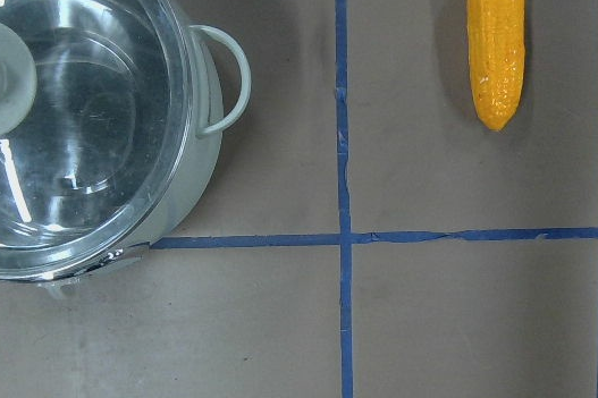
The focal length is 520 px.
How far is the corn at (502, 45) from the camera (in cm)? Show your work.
Actual size ≈ 4.5 cm
Opposite edges: (468, 45), (524, 45)
Size in pixels = 524 − 468 = 56 px
Distance = focal length × actual size / size in pixels = 520 × 4.5 / 56 = 41.8 cm
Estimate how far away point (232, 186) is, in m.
0.470
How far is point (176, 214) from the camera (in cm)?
39.3
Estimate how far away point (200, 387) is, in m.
0.483
